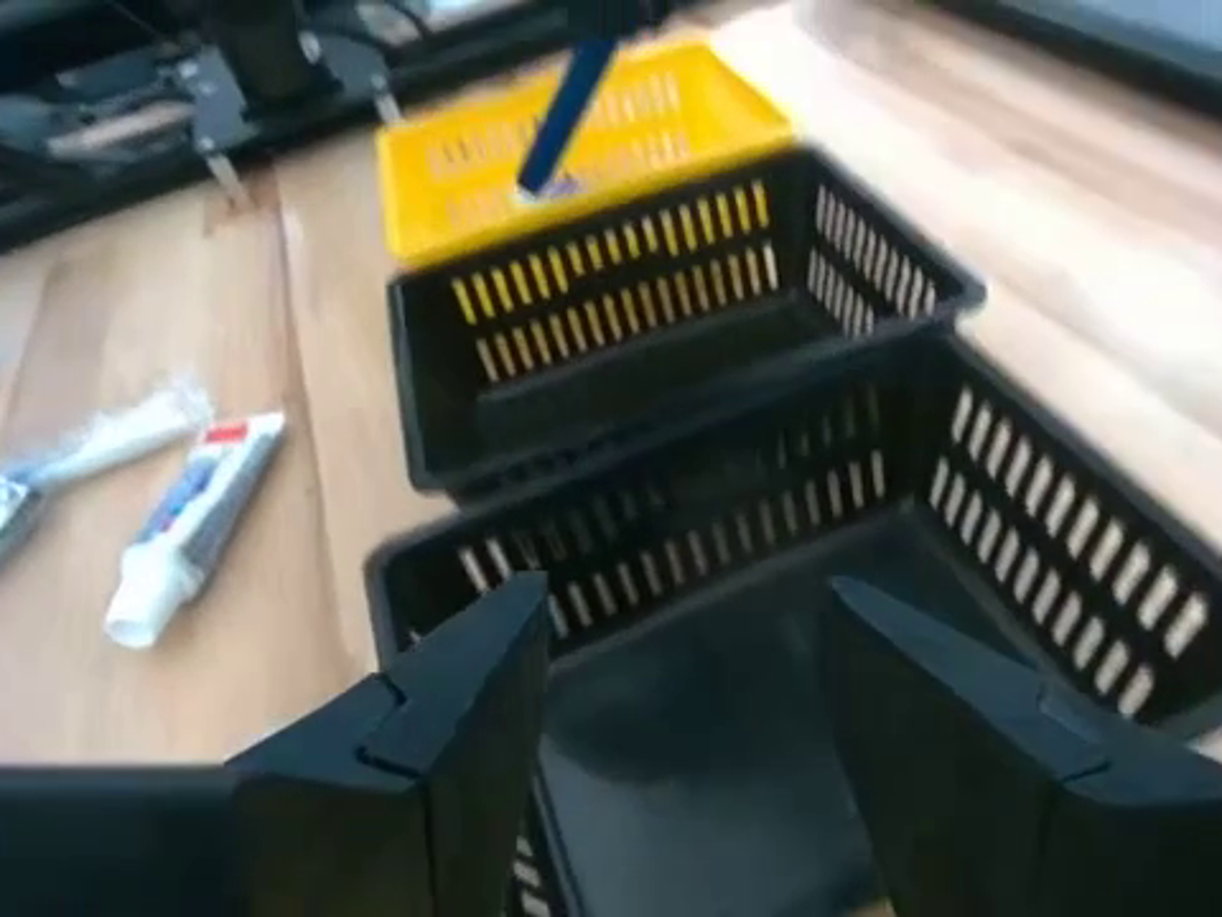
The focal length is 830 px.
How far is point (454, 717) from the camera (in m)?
0.07
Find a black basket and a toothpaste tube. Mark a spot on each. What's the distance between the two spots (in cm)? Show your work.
Black basket: pixel (574, 329), depth ≈ 30.3 cm
Toothpaste tube: pixel (166, 561), depth ≈ 25.9 cm
Gap across the image ≈ 14.8 cm
Depth gap = 30.3 - 25.9 = 4.4 cm
Distance = √(gap across the image² + depth gap²) = √(14.8² + 4.4²) = 15.4 cm
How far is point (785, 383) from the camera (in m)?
0.20
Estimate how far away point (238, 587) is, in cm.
26.9
